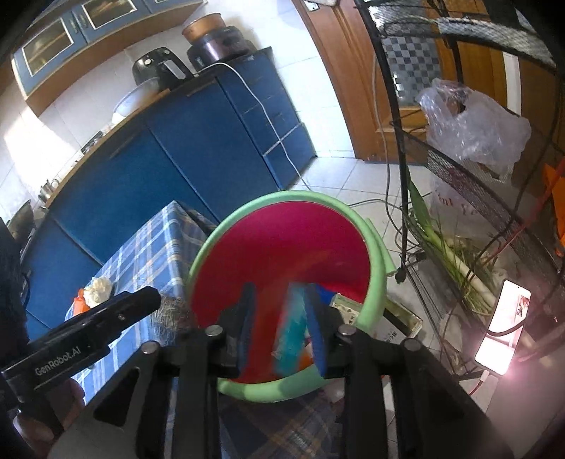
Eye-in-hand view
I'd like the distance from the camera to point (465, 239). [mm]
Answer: ~319 mm.
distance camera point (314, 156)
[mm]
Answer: ~1358 mm.
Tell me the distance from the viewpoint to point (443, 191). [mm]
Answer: ~306 mm.
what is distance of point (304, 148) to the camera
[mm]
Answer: ~1244 mm.
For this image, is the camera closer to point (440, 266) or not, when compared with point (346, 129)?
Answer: Yes.
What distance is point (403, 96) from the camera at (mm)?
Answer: ~698 mm.
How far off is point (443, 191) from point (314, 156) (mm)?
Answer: ~1139 mm.
